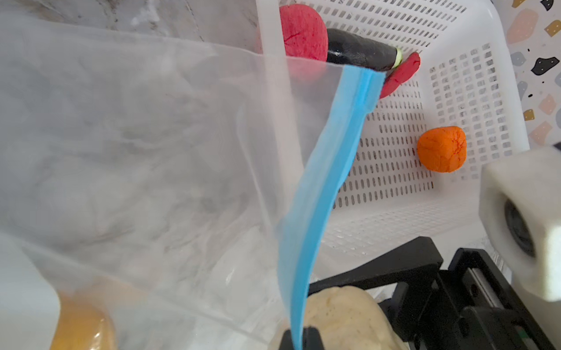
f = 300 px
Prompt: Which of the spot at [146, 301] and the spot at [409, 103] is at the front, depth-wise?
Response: The spot at [146, 301].

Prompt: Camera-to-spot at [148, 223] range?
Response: 24.9 centimeters.

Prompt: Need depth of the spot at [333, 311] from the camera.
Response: 12.1 centimeters.

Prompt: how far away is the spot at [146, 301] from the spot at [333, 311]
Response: 17.9 centimeters.

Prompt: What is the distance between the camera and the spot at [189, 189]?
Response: 26.8 centimeters.

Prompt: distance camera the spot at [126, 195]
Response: 24.5 centimeters.

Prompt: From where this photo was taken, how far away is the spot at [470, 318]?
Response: 12.0 centimeters.

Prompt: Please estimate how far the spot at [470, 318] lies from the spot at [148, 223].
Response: 22.9 centimeters.

